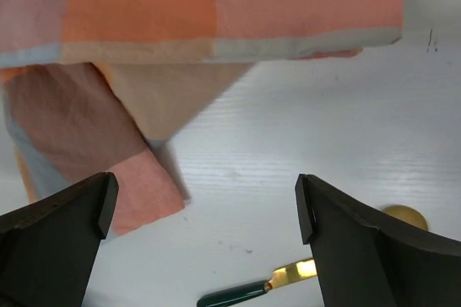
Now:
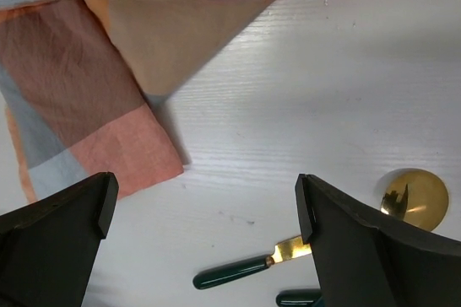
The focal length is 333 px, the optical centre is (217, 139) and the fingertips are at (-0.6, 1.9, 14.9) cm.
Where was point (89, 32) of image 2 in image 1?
[94, 87]
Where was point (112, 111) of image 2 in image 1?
[117, 156]
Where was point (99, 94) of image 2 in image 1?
[104, 142]
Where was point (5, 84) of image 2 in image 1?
[16, 135]
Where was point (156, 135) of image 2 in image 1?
[158, 175]
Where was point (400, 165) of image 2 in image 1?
[383, 201]
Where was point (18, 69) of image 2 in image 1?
[29, 121]
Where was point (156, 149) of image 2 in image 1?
[158, 188]
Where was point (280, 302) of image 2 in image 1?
out of view
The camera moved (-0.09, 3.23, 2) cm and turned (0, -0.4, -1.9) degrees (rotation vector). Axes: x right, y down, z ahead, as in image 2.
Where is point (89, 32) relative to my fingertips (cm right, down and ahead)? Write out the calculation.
Match in image 1: (94, 87)
Lens distortion: small
Without the rotation = (94, 87) rotated by (0, 0.4, 1.9) degrees = (98, 83)
Disparity in y = 83 - 32 = 51 px
Pixels from centre = 83 - 139 = -56 px
Depth = (focal length * move down - pixels from centre * move ahead) / disparity = (333 * 3.23 - (-56) * 2) / 51 = (1075.59 - (-112)) / 51 = 1187.59 / 51 = 23.3 cm
Right of the camera = (x - centre x) * depth / focal length = (89 - 217) * 23.3 / 333 = -9.0 cm
Down from the camera = (y - centre y) * depth / focal length = (32 - 139) * 23.3 / 333 = -7.5 cm
Offset = (right, down, depth) - fingertips = (-9.0, -7.5, 23.3) - (-0.6, 1.9, 14.9) = (-8.4, -9.4, 8.4) cm
Between the fingers? no
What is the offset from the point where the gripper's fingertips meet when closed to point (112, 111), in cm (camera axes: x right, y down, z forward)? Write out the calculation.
Match in image 1: (117, 156)
Lens distortion: small
Without the rotation = (117, 156) rotated by (0, 0.4, 1.9) degrees = (119, 153)
Disparity in y = 153 - 111 = 42 px
Pixels from centre = 153 - 139 = 14 px
Depth = (focal length * move down - pixels from centre * move ahead) / disparity = (333 * 3.23 - 14 * 2) / 42 = (1075.59 - 28) / 42 = 1047.59 / 42 = 24.9 cm
Right of the camera = (x - centre x) * depth / focal length = (112 - 217) * 24.9 / 333 = -7.9 cm
Down from the camera = (y - centre y) * depth / focal length = (111 - 139) * 24.9 / 333 = -2.1 cm
Offset = (right, down, depth) - fingertips = (-7.9, -2.1, 24.9) - (-0.6, 1.9, 14.9) = (-7.3, -4.0, 10.0) cm
Between the fingers? no
